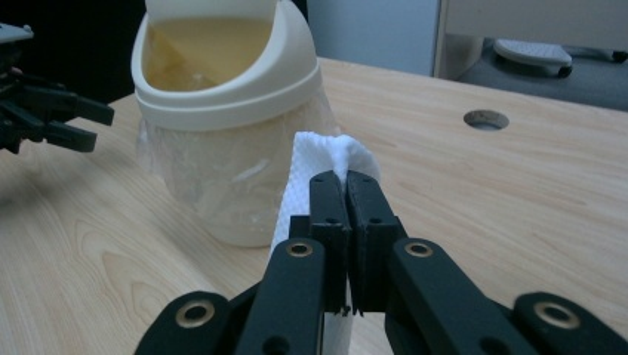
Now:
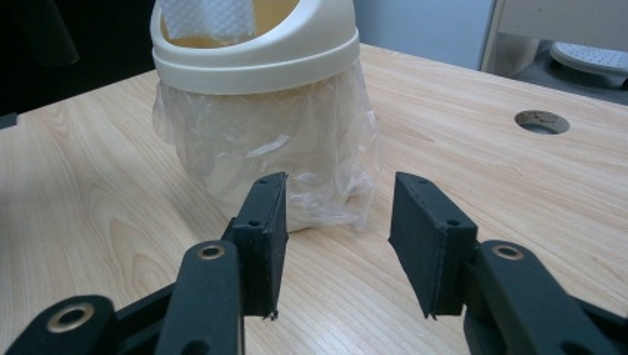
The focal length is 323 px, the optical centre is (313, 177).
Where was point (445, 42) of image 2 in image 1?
[398, 45]
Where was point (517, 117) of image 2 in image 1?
[466, 117]
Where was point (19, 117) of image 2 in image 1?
out of view
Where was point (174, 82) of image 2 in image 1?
[161, 122]
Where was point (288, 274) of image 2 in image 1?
hidden
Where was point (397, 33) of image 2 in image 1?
[353, 40]
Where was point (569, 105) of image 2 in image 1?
[507, 103]
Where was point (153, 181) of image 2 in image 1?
[138, 210]
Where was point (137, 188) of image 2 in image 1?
[123, 219]
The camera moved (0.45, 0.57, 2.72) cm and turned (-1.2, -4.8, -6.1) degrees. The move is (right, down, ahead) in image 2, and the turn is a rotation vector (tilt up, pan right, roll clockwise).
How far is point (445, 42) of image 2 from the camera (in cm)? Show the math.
Match in image 1: (398, 45)
Lens distortion: small
Corrected for the turn = (398, 45) rotated by (1.2, 4.8, 6.1) degrees = (443, 45)
Disparity in y = 45 − 42 = 3 px, too small to triangulate
Depth by eye ≈ 144.6 cm
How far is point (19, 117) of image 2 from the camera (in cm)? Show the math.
Match in image 1: out of view, so can't triangulate
Depth by eye ≈ 47.0 cm
